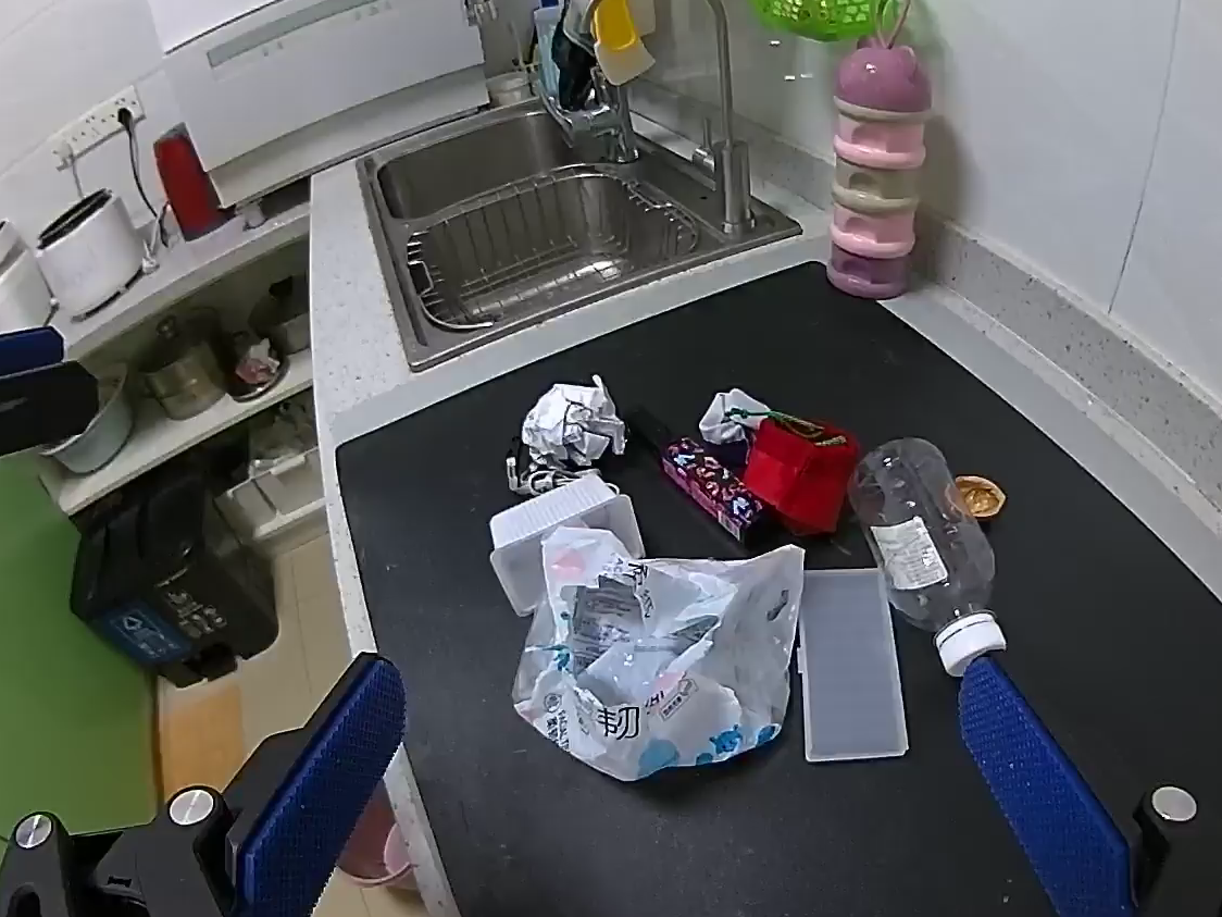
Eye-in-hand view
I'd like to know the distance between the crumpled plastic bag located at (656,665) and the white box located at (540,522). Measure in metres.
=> 0.102 metres
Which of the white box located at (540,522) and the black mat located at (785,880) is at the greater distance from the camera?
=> The white box
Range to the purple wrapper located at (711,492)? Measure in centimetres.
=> 38.8 centimetres
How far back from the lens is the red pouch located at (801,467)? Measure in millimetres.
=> 352 millimetres
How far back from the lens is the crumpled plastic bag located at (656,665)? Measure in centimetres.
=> 29.7 centimetres
